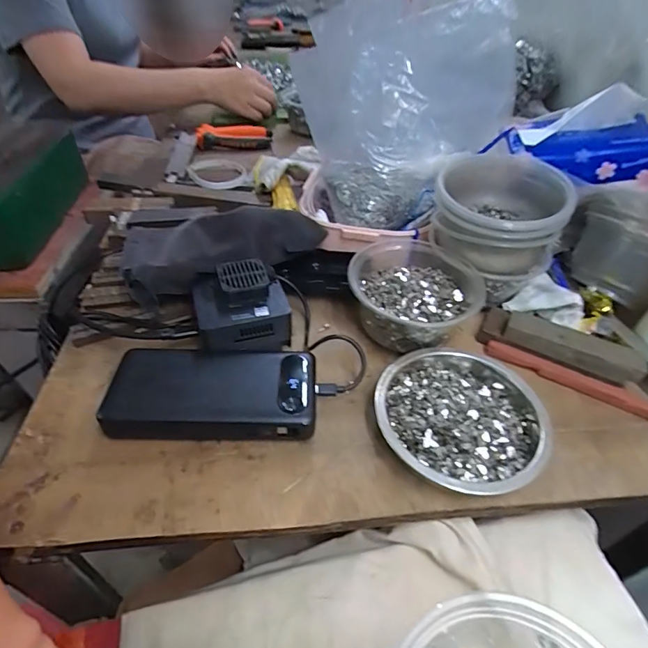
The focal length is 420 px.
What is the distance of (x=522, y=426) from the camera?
1.069ft

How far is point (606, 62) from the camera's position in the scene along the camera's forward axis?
45.6 centimetres

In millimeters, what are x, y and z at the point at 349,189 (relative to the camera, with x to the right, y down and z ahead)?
(27, -143, 450)

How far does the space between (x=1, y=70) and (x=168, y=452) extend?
1.042 metres

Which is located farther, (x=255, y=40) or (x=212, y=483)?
(x=255, y=40)

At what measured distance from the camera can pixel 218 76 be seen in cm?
78.7

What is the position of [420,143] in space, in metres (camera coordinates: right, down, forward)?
(0.104, -0.195, 0.459)

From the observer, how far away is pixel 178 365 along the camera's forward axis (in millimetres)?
335

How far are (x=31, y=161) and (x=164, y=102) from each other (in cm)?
36.6

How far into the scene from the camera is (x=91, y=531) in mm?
266

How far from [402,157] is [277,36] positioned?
3.992 feet

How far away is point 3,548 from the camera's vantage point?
260 millimetres

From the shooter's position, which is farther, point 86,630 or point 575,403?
point 575,403

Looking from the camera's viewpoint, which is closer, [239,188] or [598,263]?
[598,263]

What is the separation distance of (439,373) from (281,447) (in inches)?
5.71

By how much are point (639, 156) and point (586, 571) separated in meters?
0.372

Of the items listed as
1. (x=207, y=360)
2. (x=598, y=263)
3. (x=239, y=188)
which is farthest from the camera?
(x=239, y=188)

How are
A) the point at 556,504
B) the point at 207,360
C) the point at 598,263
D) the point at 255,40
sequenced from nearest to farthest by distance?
the point at 556,504 → the point at 207,360 → the point at 598,263 → the point at 255,40

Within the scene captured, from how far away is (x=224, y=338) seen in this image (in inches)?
14.01

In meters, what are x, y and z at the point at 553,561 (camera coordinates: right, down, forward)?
(0.163, 0.169, 0.302)

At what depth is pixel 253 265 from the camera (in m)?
0.383

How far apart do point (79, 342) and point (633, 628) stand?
1.536ft

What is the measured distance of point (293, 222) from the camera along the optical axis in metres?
0.430
